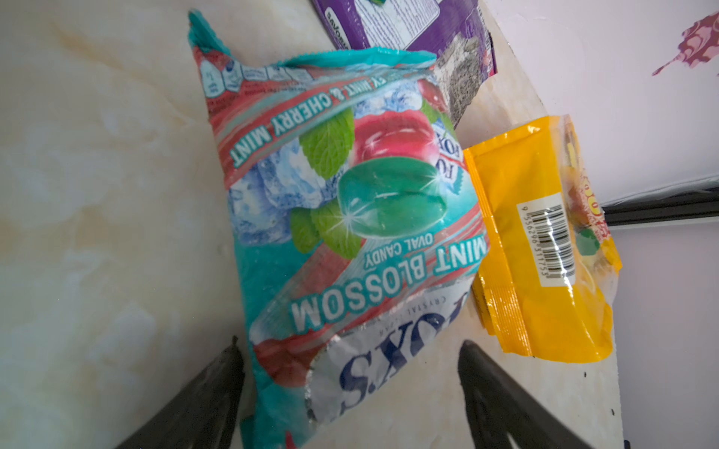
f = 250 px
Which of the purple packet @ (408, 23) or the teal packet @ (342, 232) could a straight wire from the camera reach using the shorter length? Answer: the teal packet
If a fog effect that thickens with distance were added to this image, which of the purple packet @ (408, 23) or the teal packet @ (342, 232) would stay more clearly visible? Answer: the teal packet
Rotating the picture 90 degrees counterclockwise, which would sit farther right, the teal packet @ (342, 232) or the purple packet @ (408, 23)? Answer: the teal packet
